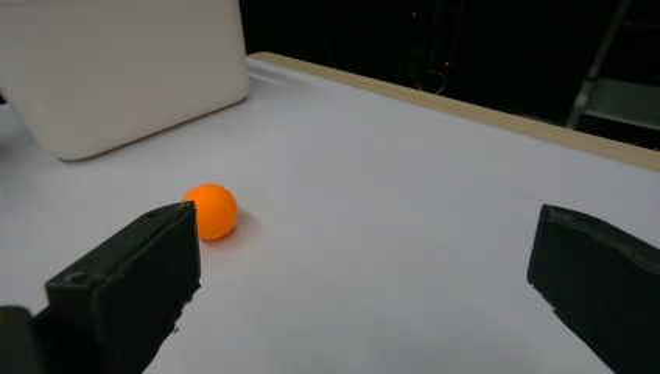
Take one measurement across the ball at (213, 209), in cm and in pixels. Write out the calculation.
True size ≈ 4.1 cm
Edge pixels: (204, 184), (225, 238)
Apparent size = √((225 − 204)² + (238 − 184)²) = 58 px
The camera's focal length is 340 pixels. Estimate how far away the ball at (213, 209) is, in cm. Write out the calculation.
Depth = focal length × true size ÷ apparent size = 340 × 4.1 ÷ 58 = 24.0 cm
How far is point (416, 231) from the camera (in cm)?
24.5
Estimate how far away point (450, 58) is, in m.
1.367
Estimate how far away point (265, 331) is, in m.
0.189
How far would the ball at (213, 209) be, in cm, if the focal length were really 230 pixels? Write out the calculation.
Depth = focal length × true size ÷ apparent size = 230 × 4.1 ÷ 58 = 16.3 cm
